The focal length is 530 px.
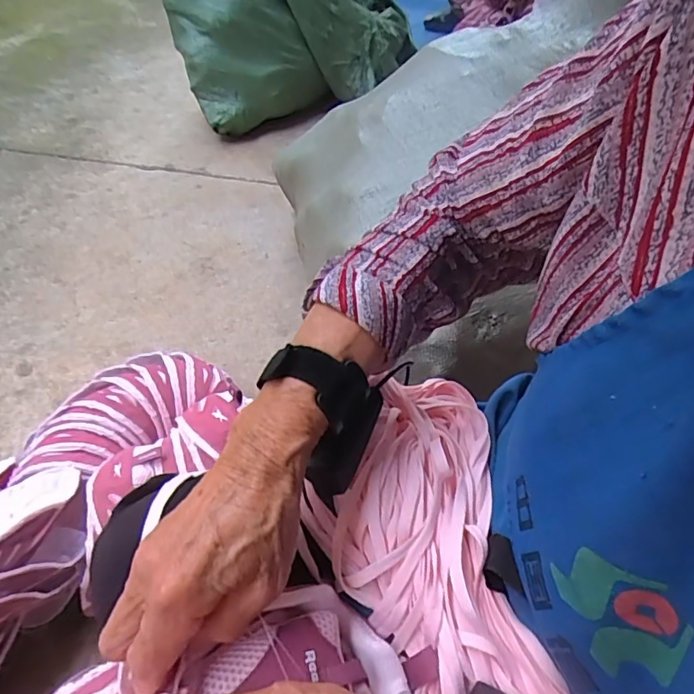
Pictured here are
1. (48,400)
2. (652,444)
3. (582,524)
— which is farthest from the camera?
(48,400)

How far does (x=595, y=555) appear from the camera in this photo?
0.236 meters

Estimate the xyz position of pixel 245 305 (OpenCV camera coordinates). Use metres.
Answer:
(-0.212, -0.087, 1.120)

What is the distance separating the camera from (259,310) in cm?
110.6

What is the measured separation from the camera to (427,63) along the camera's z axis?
92.7cm

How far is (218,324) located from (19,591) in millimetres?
584

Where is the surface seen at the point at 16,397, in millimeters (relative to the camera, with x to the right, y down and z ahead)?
(-583, 88, 967)

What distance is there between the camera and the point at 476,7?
1.893 m

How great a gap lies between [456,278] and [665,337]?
0.165 metres

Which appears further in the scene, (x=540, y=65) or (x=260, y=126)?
(x=260, y=126)

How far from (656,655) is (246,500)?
7.90 inches

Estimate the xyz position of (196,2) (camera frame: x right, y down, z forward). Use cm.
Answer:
(-39.9, -92.1, 141.8)

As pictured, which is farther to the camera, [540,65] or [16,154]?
[16,154]

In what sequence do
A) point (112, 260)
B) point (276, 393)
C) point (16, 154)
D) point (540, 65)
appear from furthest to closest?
point (16, 154)
point (112, 260)
point (540, 65)
point (276, 393)

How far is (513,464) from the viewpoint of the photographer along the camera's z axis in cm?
32.5

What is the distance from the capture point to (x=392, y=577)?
0.332 meters

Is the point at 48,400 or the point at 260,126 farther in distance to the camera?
the point at 260,126

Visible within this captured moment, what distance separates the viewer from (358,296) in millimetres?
306

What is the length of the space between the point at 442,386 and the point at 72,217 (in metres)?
1.208

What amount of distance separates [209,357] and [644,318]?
920 millimetres

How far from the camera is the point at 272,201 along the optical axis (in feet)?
4.348

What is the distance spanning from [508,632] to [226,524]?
188 mm

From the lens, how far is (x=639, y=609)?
22.8 centimetres
